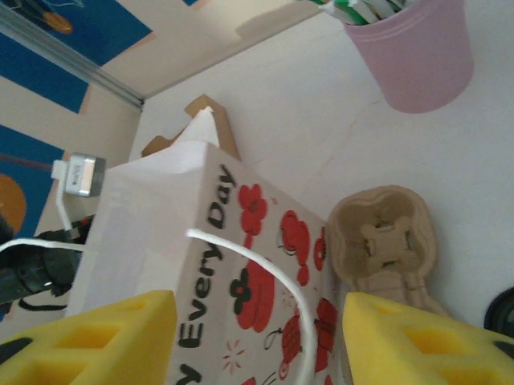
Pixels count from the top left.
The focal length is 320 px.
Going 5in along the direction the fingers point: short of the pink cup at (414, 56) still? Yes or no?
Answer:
yes
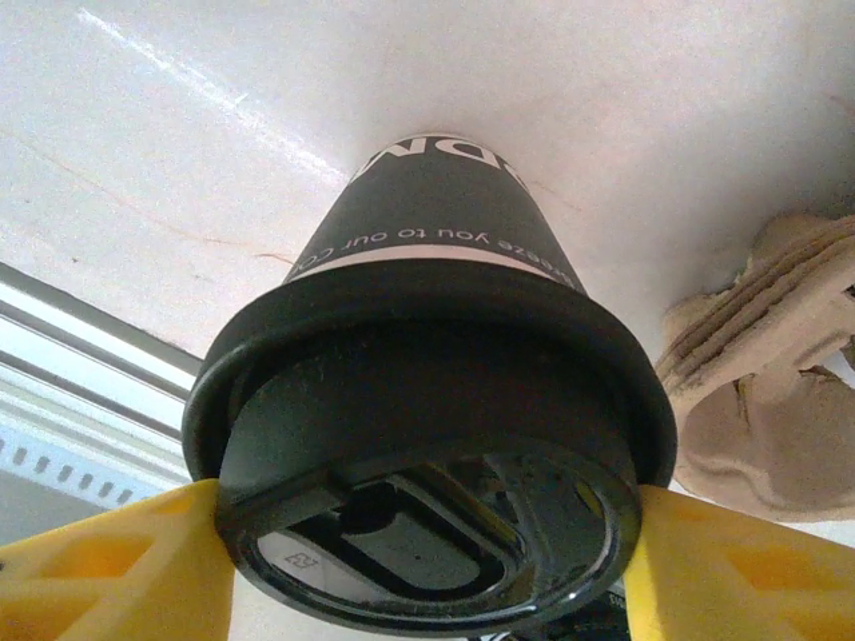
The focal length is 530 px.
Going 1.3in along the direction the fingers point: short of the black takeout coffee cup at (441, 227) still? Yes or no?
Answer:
no
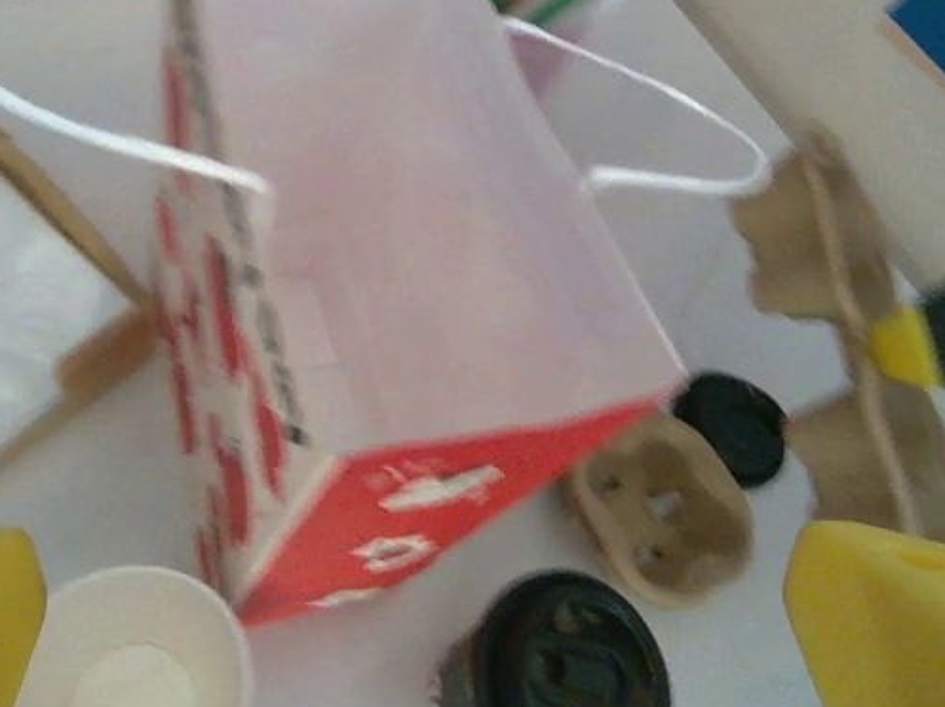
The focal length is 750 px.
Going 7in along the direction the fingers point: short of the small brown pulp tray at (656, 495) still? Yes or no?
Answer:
yes
